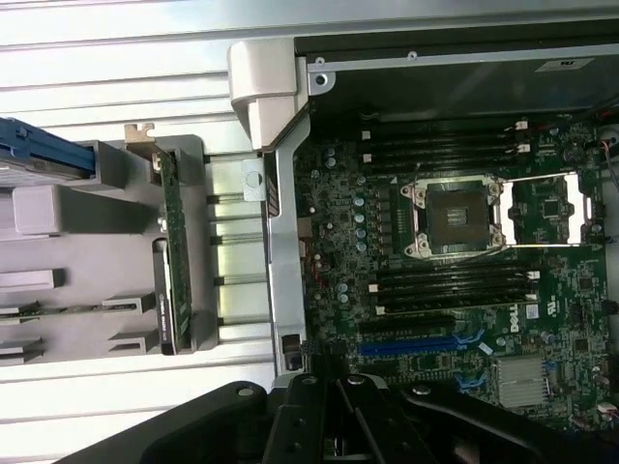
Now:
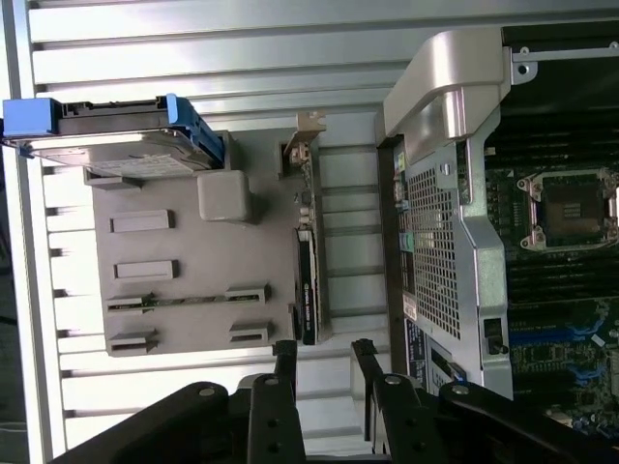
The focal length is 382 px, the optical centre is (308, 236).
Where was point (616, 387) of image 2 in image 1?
[502, 395]
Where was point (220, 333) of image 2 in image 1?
[102, 342]
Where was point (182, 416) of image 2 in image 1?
on the gripper
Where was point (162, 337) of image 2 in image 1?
[49, 346]
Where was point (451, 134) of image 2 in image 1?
[254, 146]
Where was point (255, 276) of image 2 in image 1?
[141, 285]
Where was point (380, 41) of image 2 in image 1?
hidden
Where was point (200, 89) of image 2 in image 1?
[87, 98]
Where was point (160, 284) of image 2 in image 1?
[44, 293]
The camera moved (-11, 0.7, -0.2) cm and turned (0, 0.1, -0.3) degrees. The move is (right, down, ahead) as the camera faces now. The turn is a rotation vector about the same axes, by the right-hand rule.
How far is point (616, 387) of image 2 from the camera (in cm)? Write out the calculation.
In image 1: (502, 395)
Lens distortion: small
Without the rotation = (502, 395) rotated by (0, -0.1, 0.3) degrees = (500, 396)
Parallax in x = 500 − 616 = -116 px
Pixels from centre = 500 − 308 = 192 px
Depth = (focal length × move right − pixels from centre × move ahead) / parallax = (382 × (-11) − 192 × (-0.2)) / (-116) = (-4202 − (-38.4)) / (-116) = -4163.6 / (-116) = 35.9 cm
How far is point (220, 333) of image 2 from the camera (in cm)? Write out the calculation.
In image 1: (102, 342)
Lens distortion: small
Without the rotation = (102, 342) rotated by (0, -0.1, 0.3) degrees = (101, 341)
Parallax in x = 101 − 220 = -119 px
Pixels from centre = 101 − 308 = -207 px
Depth = (focal length × move right − pixels from centre × move ahead) / parallax = (382 × (-11) − (-207) × (-0.2)) / (-119) = (-4202 − 41.4) / (-119) = -4243.4 / (-119) = 35.7 cm
